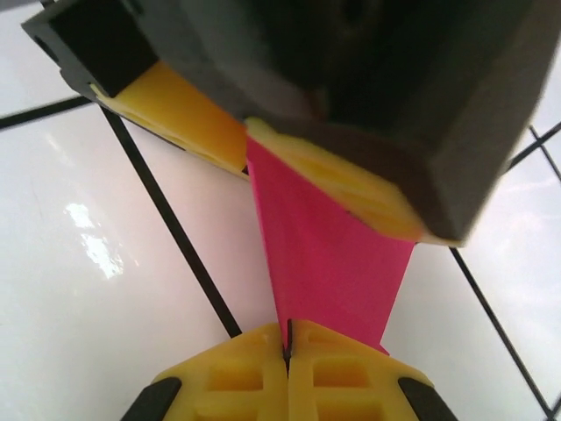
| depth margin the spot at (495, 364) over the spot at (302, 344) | 71 mm |
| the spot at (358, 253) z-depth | 129 mm |
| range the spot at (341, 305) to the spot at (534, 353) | 106 mm |
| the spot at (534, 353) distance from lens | 156 mm |
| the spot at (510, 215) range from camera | 172 mm |
